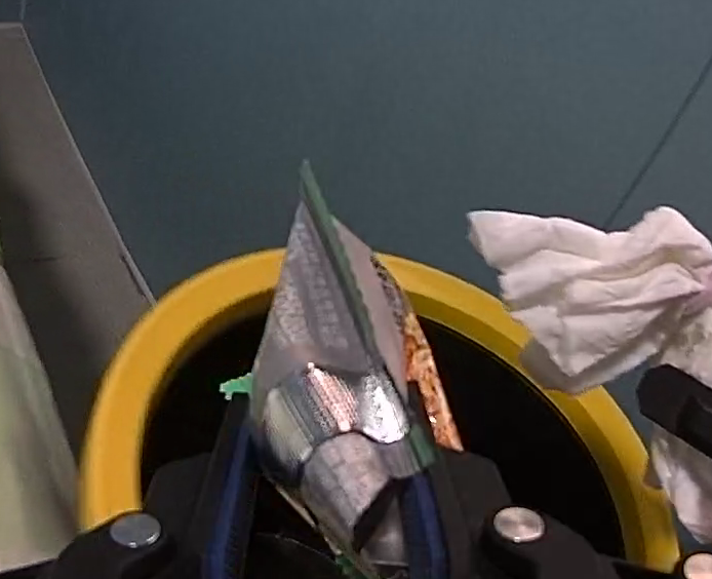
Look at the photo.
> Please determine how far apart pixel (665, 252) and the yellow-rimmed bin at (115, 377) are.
The straight-line distance between pixel (665, 252) and the yellow-rimmed bin at (115, 377) is 19.4 cm.
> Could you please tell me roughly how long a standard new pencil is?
About 19 centimetres
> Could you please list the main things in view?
Wrapper, bin, white tissue or cloth, gripper parts
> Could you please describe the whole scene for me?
A gripper with dark fingers holds a crumpled, shiny wrapper with green edges over a round, dark opening with a yellow rim. On the right is a crumpled white tissue or cloth, with part of a dark gripper beside it. The surface behind is a plain dark blue-grey, with a grey panel on the left.
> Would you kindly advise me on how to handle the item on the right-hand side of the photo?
Pinch it gently by a bunched fold, as it looks soft and could tear or slip.
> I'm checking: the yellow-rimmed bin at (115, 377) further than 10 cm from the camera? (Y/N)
Y
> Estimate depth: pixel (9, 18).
Looking through the camera, pixel (9, 18) is about 134.7 cm away.
